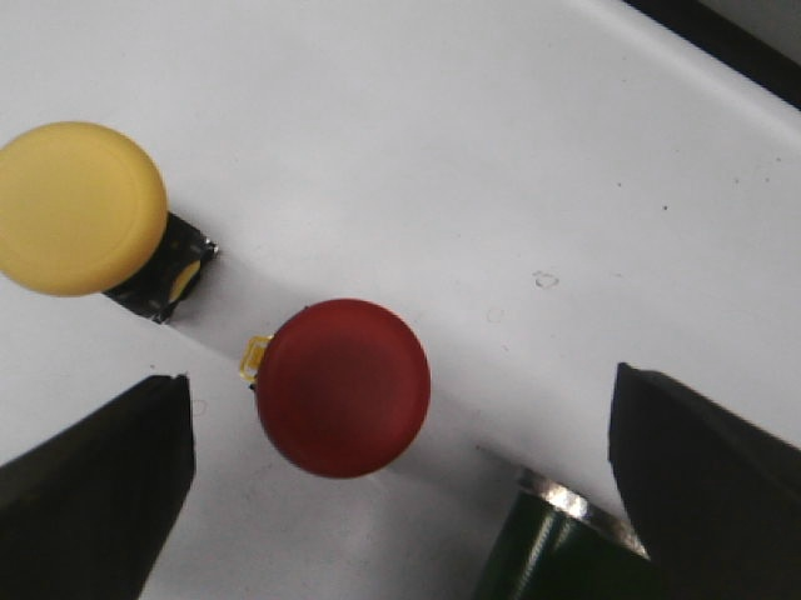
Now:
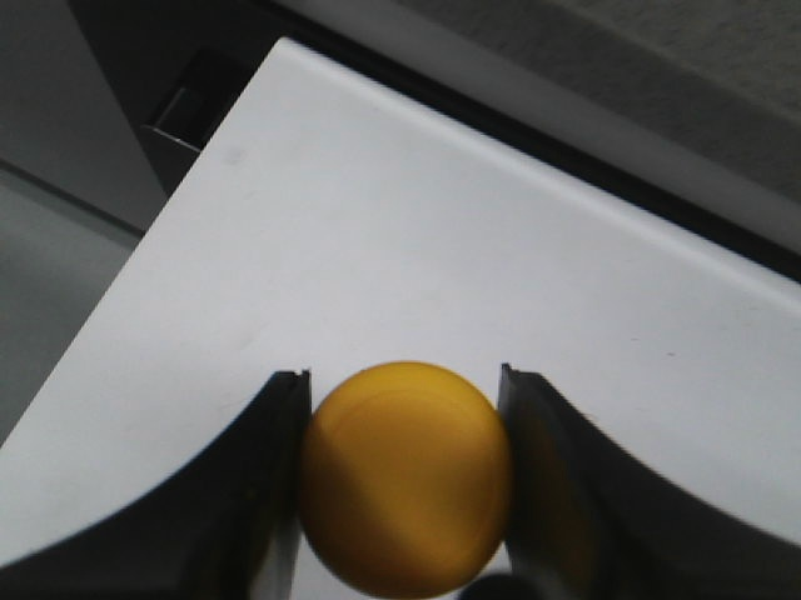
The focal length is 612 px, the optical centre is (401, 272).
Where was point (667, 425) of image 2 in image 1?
[638, 292]
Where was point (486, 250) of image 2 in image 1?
[435, 48]
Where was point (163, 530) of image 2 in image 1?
on the gripper
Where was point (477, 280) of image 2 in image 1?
[418, 86]
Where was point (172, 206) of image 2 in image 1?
out of view
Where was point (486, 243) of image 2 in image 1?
[436, 38]
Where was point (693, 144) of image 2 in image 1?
out of view
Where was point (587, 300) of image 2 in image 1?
[560, 128]
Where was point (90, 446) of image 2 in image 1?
out of view
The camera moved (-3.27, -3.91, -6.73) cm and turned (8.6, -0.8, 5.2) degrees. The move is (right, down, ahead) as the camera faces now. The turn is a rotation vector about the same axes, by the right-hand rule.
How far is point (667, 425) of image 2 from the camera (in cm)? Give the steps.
Same point in image 1: (638, 292)
Lens distortion: small
Without the rotation = (638, 292) rotated by (-8.6, 0.8, -5.2) degrees = (656, 363)
Parallax in y = 363 − 425 = -62 px
Pixels from centre = 363 − 272 = 91 px
Depth = (focal length × move down − pixels from centre × move ahead) / parallax = (612 × (-3.91) − 91 × (-6.73)) / (-62) = (-2392.92 − (-612.43)) / (-62) = -1780.49 / (-62) = 28.7 cm
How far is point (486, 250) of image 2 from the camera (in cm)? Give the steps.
Same point in image 1: (435, 48)
Lens distortion: small
Without the rotation = (435, 48) rotated by (-8.6, 0.8, -5.2) degrees = (426, 145)
Parallax in y = 145 − 250 = -105 px
Pixels from centre = 145 − 272 = -127 px
Depth = (focal length × move down − pixels from centre × move ahead) / parallax = (612 × (-3.91) − (-127) × (-6.73)) / (-105) = (-2392.92 − 854.71) / (-105) = -3247.63 / (-105) = 30.9 cm
